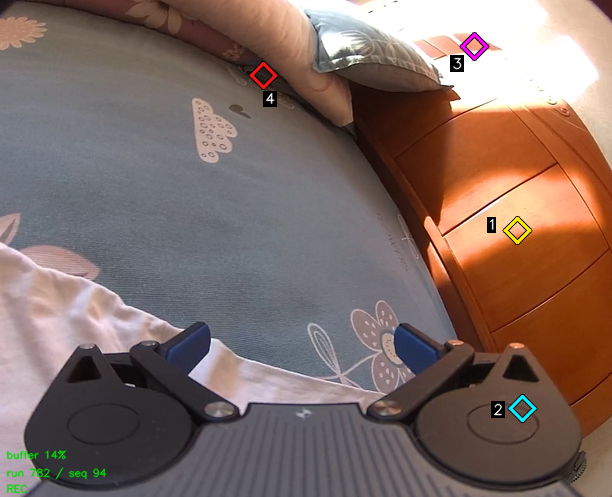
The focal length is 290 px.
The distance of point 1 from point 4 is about 68.2 centimetres.
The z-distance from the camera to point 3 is 67.3 centimetres.
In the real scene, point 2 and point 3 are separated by 110.9 centimetres, point to point.
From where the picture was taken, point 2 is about 4.8 centimetres away.
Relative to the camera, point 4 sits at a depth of 57.7 centimetres.
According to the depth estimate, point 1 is 51.5 centimetres from the camera.
